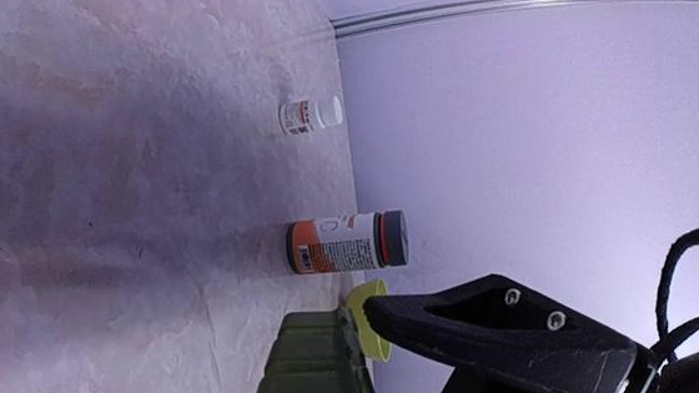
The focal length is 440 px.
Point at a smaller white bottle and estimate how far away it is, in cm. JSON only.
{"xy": [320, 114], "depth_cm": 43.1}
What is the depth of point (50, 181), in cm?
16.5
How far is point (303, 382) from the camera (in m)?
0.084
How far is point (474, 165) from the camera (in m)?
0.752
